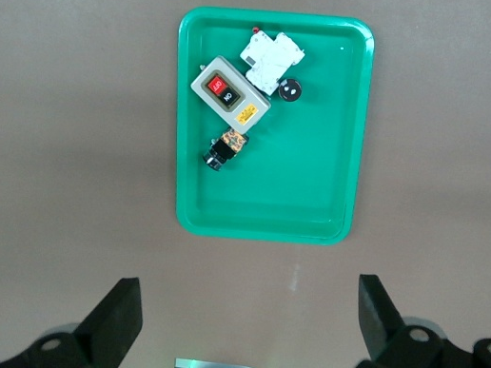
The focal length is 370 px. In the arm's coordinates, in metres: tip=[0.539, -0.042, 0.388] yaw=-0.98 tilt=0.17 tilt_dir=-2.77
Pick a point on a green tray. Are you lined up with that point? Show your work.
Green tray: pixel (287, 189)
Spot straight below the gripper: (277, 118)
Offset right in the image ≈ 0.013 m
Offset up in the image ≈ -0.112 m
Image right, in the arm's axes = (cos(yaw), sin(yaw)) = (cos(-0.98), sin(-0.98)) = (0.557, -0.830)
Image up, in the arm's axes = (-sin(yaw), cos(yaw)) = (0.830, 0.557)
Move = offset right · image right + offset up · image up = 0.013 · (0.557, -0.830) + (-0.112) · (0.830, 0.557) = (-0.086, -0.073) m
New position = tip + move = (0.539, -0.042) + (-0.086, -0.073) = (0.453, -0.115) m
Distance to move = √((-0.086)² + (-0.073)²) = 0.113 m
Lined up (within 0.02 m)? 0.113 ≥ 0.02, so no
